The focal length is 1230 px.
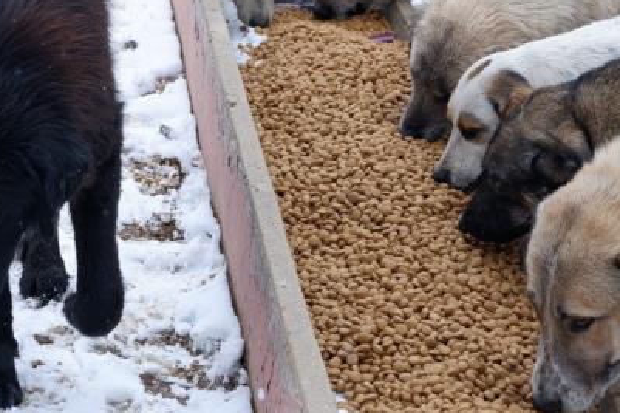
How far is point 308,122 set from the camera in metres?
5.90

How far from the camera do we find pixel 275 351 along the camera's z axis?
3.87 meters

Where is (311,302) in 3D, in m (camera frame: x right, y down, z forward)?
(0.01, 0.36, 4.71)

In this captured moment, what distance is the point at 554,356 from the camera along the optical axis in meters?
3.95

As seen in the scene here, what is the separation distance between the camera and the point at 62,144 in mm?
3504

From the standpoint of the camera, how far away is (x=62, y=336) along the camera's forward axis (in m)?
4.52

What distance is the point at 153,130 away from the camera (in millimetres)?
5818

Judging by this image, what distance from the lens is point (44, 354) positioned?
174 inches

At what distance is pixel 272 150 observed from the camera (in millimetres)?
5644

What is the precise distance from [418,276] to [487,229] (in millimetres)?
336

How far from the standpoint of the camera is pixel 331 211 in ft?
17.2

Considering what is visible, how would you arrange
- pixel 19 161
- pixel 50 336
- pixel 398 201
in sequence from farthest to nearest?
pixel 398 201 → pixel 50 336 → pixel 19 161

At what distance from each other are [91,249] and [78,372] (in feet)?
1.50

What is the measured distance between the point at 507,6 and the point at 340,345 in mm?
2207

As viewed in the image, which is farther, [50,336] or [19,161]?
[50,336]

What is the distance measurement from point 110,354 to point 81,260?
41cm

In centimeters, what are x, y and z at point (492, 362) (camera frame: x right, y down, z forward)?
(65, 55, 442)

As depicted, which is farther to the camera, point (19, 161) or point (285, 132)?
point (285, 132)

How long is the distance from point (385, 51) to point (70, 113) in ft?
11.1

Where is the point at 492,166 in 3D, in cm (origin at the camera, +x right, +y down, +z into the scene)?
(71, -16, 480)

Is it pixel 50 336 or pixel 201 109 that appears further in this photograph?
pixel 201 109

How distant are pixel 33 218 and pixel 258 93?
2.81 metres

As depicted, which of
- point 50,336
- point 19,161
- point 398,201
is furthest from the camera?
point 398,201
